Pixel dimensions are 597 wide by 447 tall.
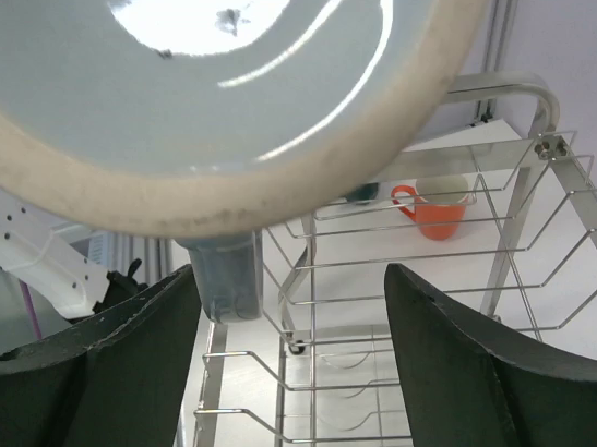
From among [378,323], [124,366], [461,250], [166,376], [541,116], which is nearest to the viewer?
[124,366]

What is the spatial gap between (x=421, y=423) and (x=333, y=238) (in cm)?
63.6

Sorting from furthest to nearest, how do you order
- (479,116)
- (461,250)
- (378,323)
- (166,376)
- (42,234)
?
(479,116), (461,250), (378,323), (42,234), (166,376)

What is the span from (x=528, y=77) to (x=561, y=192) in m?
0.534

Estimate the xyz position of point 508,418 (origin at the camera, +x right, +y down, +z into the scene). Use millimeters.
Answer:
(31, 29, 63)

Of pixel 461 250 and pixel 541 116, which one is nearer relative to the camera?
pixel 541 116

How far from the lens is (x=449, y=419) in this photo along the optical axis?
3.47 inches

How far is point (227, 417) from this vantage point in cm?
58.2

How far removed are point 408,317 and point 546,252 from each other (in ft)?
2.118

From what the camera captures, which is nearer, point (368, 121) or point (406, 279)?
point (368, 121)

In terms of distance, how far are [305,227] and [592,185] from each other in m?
0.234

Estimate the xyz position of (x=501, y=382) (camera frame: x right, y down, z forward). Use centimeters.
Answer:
(3.1, 2.4, 6.5)

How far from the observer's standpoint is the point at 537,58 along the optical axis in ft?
2.347

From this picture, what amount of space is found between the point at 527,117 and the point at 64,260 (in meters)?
0.804

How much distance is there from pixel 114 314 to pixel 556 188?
0.809 meters

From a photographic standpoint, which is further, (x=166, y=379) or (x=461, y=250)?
(x=461, y=250)

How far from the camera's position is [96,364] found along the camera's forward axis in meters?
0.073

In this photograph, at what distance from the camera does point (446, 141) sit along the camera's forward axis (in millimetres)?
853

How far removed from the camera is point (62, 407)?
63 millimetres

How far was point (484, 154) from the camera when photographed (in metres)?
0.328

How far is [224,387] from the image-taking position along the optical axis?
608 millimetres

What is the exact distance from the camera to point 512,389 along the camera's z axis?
0.062 m

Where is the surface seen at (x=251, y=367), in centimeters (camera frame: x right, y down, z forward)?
(-6.8, 20.8, 62.0)
